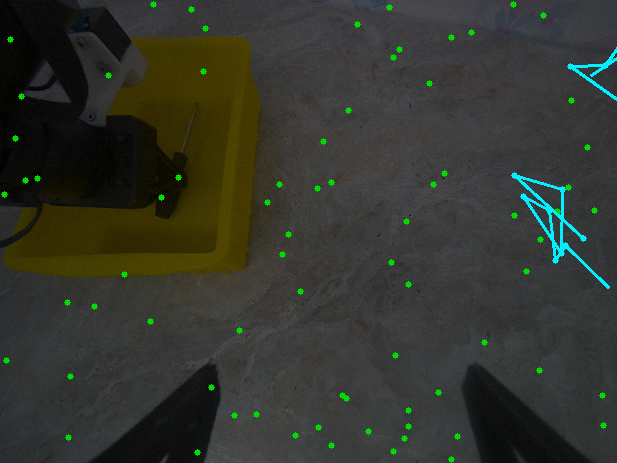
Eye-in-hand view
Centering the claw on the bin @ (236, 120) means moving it ten centimetres left and six centimetres up.
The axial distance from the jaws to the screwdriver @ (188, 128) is twenty-nine centimetres.
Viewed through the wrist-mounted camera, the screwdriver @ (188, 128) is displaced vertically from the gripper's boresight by five centimetres up.
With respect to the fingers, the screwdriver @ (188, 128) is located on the left.
